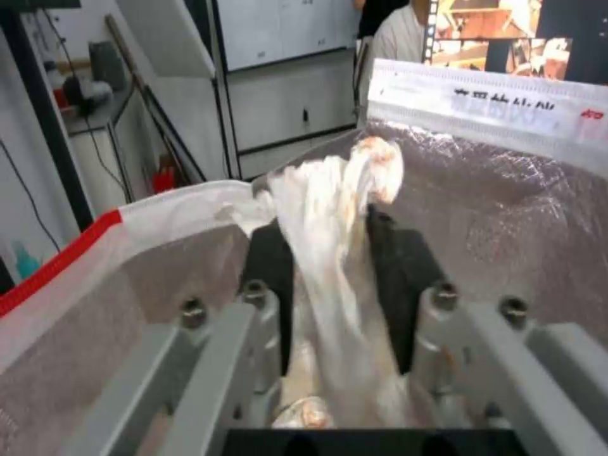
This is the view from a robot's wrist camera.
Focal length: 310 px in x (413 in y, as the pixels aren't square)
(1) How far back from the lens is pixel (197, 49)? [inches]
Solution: Its depth is about 54.7 inches.
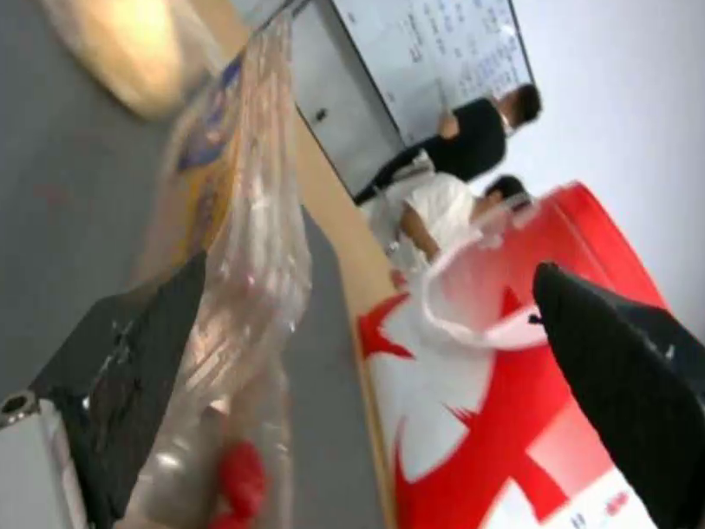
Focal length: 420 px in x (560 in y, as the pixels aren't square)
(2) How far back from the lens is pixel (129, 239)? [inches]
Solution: Its depth is about 10.0 inches.
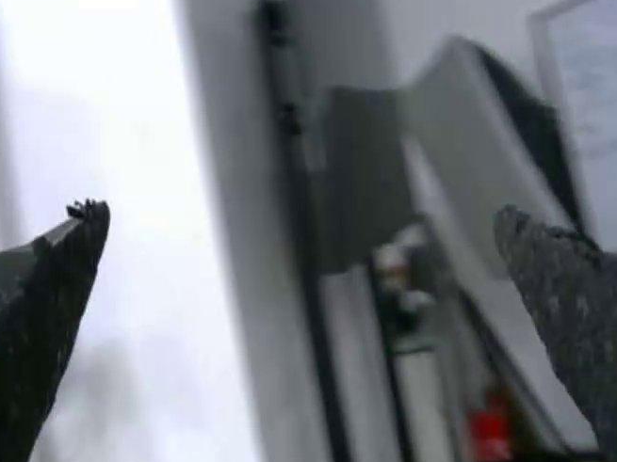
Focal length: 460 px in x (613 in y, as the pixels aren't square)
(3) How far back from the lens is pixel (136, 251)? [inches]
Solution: Its depth is about 33.4 inches.
